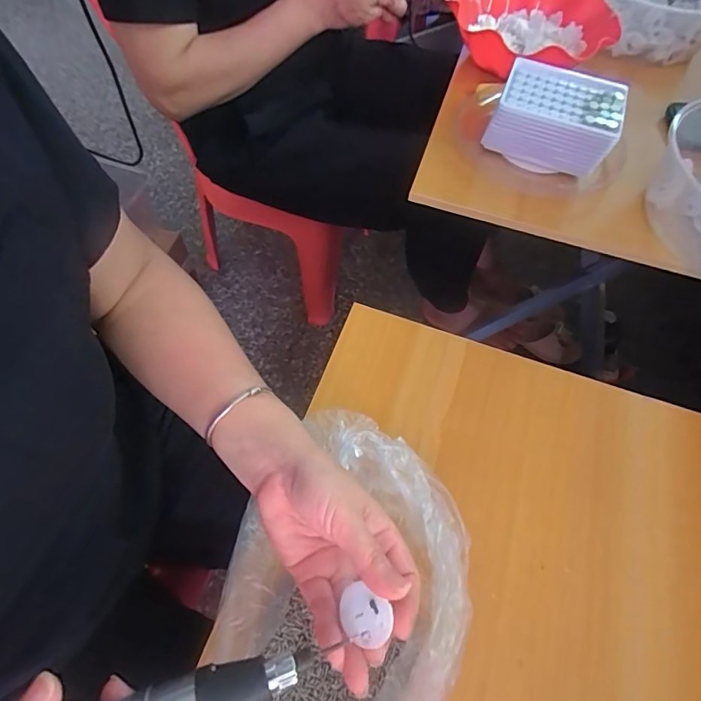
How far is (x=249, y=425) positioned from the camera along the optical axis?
309mm

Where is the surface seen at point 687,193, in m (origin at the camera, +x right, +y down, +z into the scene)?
(0.387, -0.180, 0.524)

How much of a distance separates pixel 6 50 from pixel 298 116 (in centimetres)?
54.4

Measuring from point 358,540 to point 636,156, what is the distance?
0.662 metres

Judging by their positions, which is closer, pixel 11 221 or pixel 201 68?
pixel 11 221

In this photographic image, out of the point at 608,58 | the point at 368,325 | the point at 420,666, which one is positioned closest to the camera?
the point at 420,666

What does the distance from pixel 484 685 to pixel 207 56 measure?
2.611 feet

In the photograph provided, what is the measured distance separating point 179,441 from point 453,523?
0.265 metres

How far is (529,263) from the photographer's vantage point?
124.1 centimetres

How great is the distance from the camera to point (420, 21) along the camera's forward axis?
131.7 centimetres

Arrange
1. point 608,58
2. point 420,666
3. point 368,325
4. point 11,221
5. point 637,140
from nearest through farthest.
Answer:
1. point 11,221
2. point 420,666
3. point 368,325
4. point 637,140
5. point 608,58

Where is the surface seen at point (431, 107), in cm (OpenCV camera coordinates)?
(11.9, -35.9, 67.1)

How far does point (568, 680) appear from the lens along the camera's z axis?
0.326 metres

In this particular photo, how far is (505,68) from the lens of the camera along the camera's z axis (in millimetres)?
618

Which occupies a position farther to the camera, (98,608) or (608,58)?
(608,58)

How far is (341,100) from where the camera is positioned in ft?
2.427

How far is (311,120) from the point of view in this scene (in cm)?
71.2

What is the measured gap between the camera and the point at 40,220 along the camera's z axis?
0.218m

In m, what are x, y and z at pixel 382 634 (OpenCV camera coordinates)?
(0.017, 0.155, 0.248)

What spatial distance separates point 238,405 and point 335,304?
0.805 metres

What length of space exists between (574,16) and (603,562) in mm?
780

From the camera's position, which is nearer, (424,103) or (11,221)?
(11,221)

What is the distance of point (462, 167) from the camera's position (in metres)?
0.554
